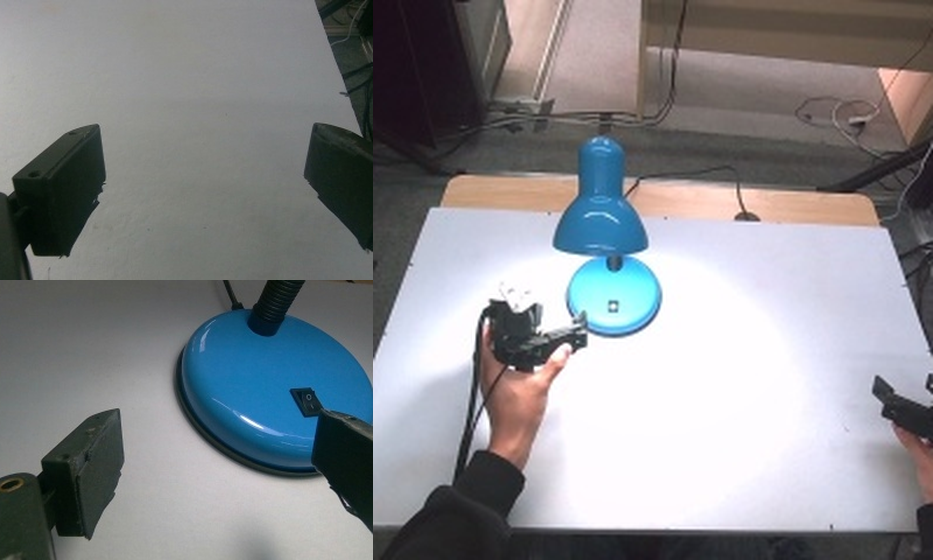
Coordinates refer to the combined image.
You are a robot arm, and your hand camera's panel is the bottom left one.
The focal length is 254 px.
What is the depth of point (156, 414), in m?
0.16
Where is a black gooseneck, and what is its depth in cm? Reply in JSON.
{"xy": [275, 301], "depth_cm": 16.8}
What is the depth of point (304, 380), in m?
0.17
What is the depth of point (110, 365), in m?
0.18
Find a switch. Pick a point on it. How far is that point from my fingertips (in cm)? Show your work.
Where the fingertips would meet: at (214, 424), depth ~ 11.2 cm
Switch: at (307, 401), depth ~ 15.4 cm
Ahead = object depth - fingertip depth = 15.4 - 11.2 = 4.2 cm
Right of the fingertips ~ 6.0 cm
Down from the fingertips ~ -1.3 cm
Total distance = sqrt(ahead**2 + right**2 + down**2) = sqrt(4.2**2 + 6.0**2 + (-1.3)**2) = 7.4 cm
